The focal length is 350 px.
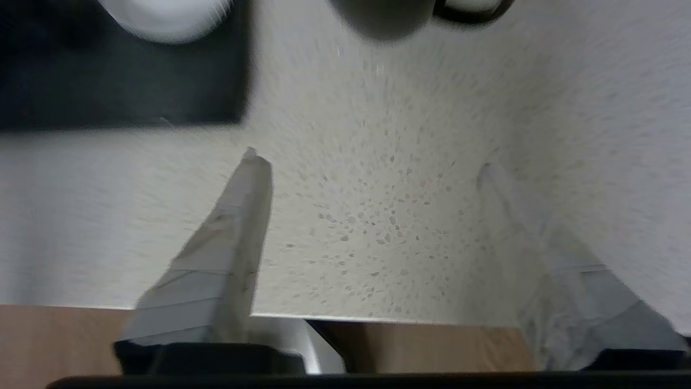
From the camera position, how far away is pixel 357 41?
0.714ft

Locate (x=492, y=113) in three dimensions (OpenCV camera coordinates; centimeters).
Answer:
(8.4, -4.9, 20.4)

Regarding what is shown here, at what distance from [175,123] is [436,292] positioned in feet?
0.648

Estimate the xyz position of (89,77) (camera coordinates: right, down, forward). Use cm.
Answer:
(-17.7, -8.2, 23.5)

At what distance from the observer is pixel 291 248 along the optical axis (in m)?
0.217

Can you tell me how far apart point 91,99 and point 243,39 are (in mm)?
113

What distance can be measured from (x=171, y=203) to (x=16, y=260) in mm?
121

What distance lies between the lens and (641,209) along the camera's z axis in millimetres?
194

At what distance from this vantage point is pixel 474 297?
218mm

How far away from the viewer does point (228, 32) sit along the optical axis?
22.4 cm

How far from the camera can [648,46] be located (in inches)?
7.77

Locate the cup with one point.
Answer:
[384,18]

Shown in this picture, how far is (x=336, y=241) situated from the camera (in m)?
0.213

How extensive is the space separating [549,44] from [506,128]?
0.056 metres

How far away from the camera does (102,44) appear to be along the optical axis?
0.236 meters
